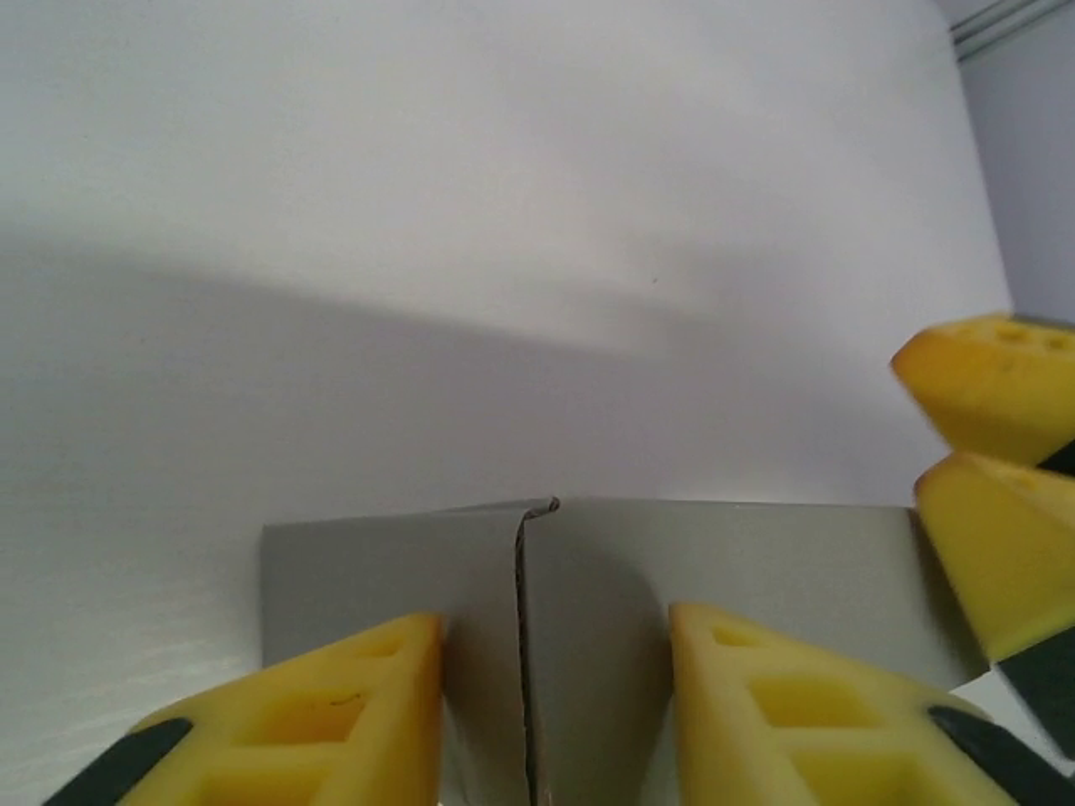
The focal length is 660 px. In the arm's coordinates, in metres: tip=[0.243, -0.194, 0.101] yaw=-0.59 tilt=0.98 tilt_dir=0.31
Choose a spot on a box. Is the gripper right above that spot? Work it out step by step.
Box: at (555, 591)
Going straight down, the gripper lands at: (545, 647)
Error right in the picture ≈ -0.006 m
Error up in the picture ≈ 0.008 m
Picture right, in the arm's axes = (cos(yaw), sin(yaw)) = (cos(-0.59), sin(-0.59)) = (0.831, -0.556)
Picture up, in the arm's axes = (-sin(yaw), cos(yaw)) = (0.556, 0.831)
Move = error right · picture right + error up · picture up = -0.006 · (0.831, -0.556) + 0.008 · (0.556, 0.831) = (-0.001, 0.010) m
Goal = tip + move = (0.243, -0.194) + (-0.001, 0.010) = (0.242, -0.184) m
Distance to move = √((-0.001)² + 0.010²) = 0.010 m
Lined up (within 0.02 m)? 0.010 < 0.02, so yes
